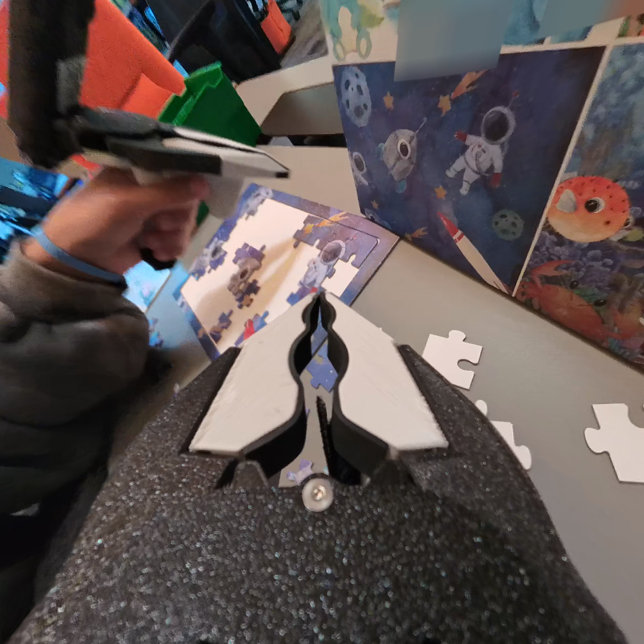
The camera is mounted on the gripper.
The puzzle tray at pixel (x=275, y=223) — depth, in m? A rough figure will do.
approx. 0.34m
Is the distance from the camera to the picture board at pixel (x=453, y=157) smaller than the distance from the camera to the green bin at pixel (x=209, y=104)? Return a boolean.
true
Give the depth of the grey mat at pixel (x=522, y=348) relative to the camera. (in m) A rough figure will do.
approx. 0.15m
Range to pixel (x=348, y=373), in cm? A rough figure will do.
approx. 8cm
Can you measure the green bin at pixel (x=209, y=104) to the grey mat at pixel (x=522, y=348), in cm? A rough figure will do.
approx. 50cm
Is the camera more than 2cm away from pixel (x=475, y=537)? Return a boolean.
true
